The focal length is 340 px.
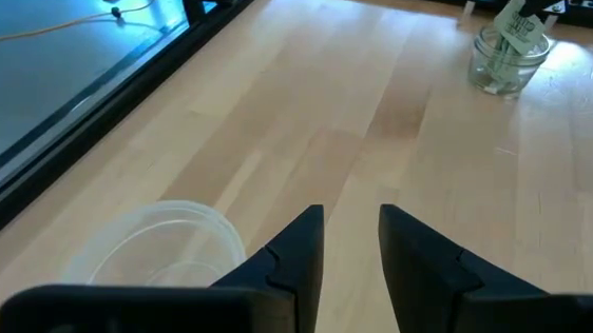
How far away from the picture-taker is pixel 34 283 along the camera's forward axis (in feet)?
0.83

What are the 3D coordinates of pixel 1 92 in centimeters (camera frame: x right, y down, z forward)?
(-155.3, -39.3, 184.1)

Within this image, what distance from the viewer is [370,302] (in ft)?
0.77

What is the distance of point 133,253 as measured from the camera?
0.767 ft

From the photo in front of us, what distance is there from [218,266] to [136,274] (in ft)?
0.18

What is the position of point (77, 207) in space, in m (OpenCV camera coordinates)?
(-0.186, 0.034, 0.296)

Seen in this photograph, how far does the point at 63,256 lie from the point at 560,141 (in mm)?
451

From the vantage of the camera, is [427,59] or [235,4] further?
[235,4]

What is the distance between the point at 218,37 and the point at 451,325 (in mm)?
472

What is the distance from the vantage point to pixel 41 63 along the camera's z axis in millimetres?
2008

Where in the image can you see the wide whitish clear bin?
(171, 246)

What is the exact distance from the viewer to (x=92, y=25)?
7.464ft

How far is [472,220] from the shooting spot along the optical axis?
0.892ft

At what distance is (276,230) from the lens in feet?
0.90

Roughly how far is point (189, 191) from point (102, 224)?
72 millimetres

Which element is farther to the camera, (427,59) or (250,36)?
(250,36)

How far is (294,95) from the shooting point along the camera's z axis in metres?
0.38

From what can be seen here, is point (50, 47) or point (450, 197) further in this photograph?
point (50, 47)
